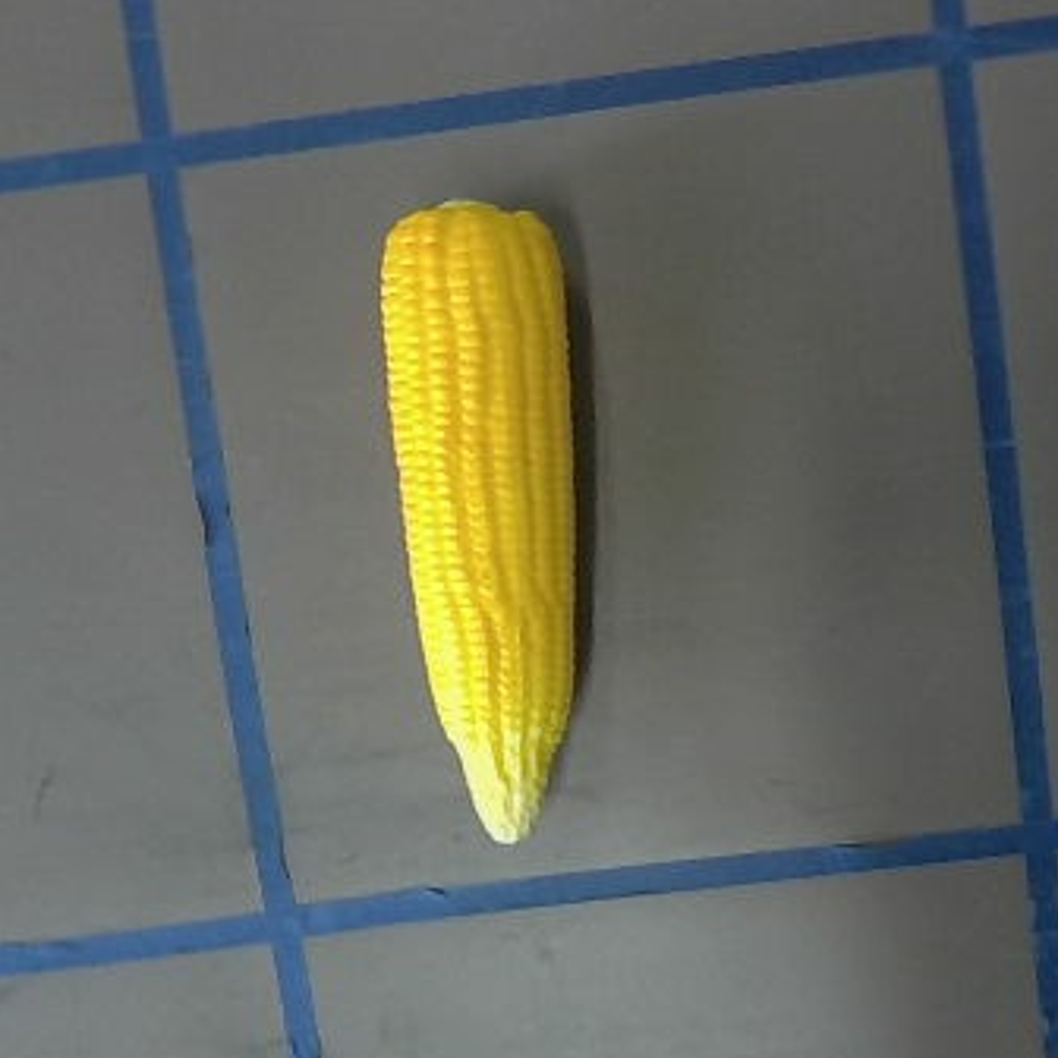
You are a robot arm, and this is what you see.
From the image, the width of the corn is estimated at 0.047 m.
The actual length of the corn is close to 0.182 m.
